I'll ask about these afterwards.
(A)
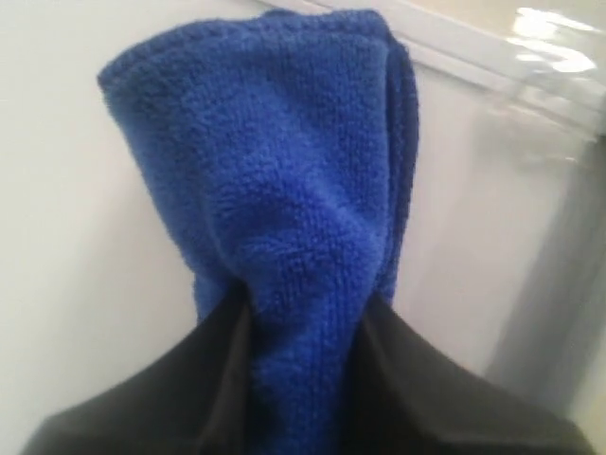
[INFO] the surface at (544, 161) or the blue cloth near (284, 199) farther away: surface at (544, 161)
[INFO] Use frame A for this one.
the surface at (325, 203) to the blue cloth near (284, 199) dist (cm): 1
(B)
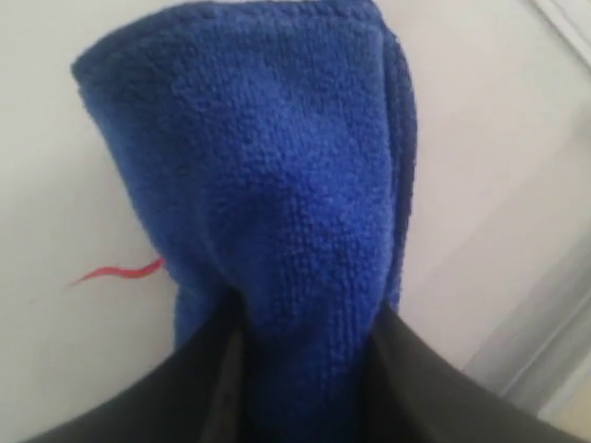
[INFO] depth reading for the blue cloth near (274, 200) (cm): 9
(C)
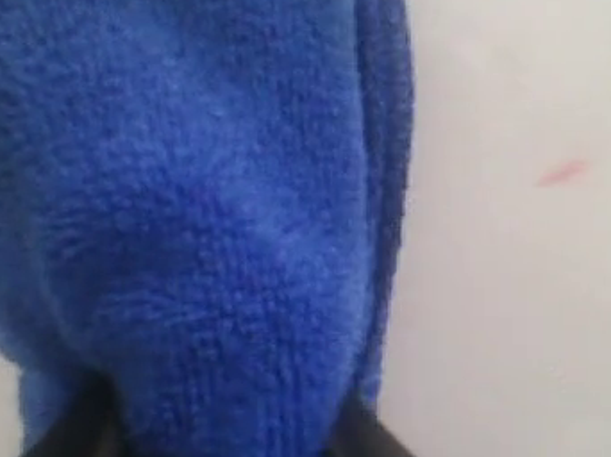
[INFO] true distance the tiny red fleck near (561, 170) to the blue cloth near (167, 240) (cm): 7
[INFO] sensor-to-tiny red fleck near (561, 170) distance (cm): 14
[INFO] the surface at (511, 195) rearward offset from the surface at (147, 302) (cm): 5
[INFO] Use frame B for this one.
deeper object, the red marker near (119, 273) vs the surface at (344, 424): red marker near (119, 273)
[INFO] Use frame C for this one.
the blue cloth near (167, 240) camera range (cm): 9
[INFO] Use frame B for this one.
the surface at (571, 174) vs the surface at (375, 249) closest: surface at (375, 249)
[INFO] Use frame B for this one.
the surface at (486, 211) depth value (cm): 16
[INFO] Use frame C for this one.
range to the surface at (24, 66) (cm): 9
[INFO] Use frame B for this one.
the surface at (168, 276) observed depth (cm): 15
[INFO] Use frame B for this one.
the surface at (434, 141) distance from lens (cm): 16
